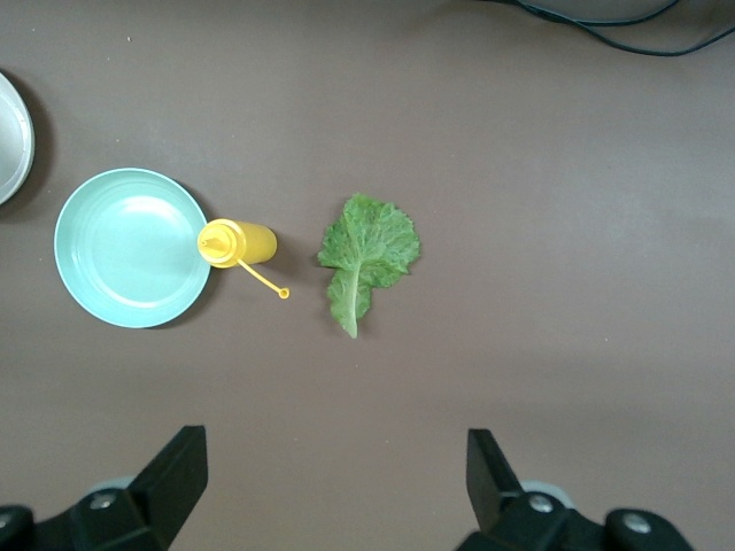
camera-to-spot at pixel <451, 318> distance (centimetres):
57.6
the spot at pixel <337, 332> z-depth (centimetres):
58.0
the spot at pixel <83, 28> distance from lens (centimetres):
55.4
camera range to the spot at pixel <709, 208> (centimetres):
56.0
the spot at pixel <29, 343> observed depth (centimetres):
58.7
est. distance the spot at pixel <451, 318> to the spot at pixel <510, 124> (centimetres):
25.6
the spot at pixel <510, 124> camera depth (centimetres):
55.5
